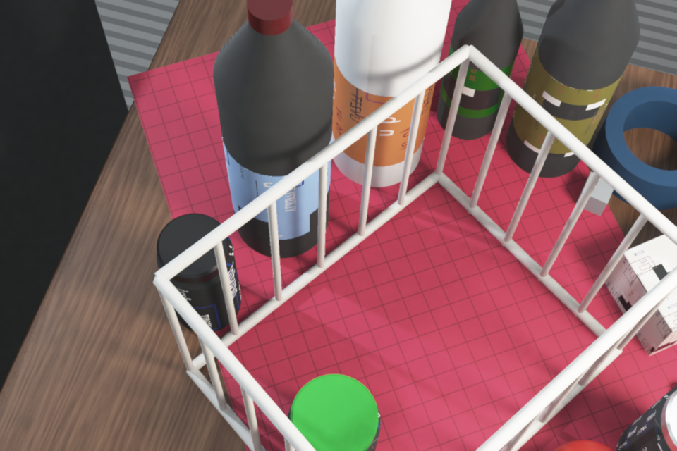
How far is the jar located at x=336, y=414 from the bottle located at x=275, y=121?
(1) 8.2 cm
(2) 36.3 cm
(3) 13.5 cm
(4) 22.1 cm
(4)
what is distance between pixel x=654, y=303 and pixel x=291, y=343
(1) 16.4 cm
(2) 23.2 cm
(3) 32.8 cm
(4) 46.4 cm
(3)
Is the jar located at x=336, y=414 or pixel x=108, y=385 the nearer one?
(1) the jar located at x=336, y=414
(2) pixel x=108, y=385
(1)
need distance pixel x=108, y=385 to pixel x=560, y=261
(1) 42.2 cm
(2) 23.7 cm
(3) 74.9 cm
(1)
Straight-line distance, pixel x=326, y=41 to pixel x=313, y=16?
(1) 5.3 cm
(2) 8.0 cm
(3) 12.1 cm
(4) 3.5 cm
(4)
